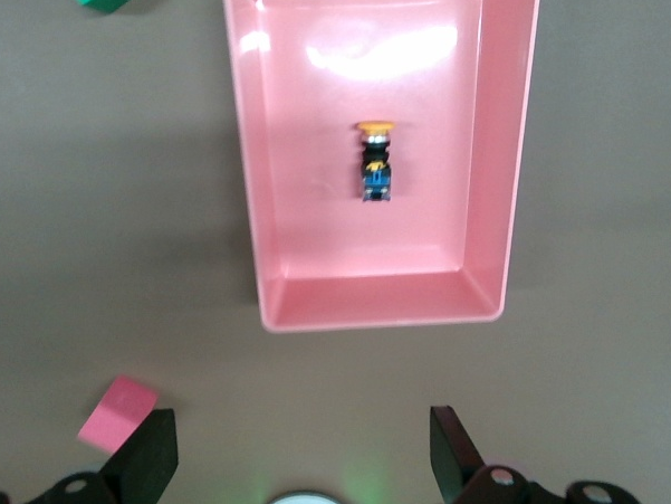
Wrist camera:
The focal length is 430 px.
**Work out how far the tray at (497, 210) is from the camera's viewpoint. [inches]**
16.7 in

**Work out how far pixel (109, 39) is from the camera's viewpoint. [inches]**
16.6 in

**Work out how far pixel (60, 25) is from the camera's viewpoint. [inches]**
16.3 in

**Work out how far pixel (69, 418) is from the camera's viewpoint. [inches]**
23.3 in

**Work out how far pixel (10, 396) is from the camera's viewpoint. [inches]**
22.6 in

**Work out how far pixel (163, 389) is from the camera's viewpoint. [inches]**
22.7 in

